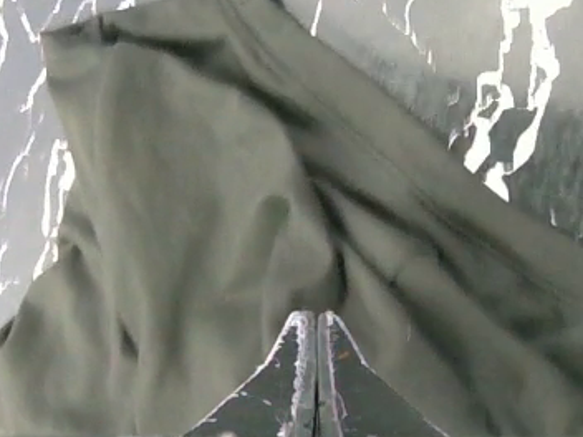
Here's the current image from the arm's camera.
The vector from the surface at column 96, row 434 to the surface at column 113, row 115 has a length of 12.9cm.
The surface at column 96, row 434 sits 26.6cm from the camera.
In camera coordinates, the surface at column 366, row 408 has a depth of 8.8cm.
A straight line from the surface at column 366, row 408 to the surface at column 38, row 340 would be 23.6cm long.
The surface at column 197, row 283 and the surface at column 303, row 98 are 8.2cm apart.
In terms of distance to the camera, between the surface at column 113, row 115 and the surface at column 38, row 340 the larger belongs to the surface at column 38, row 340.
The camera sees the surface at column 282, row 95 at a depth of 24.8cm.
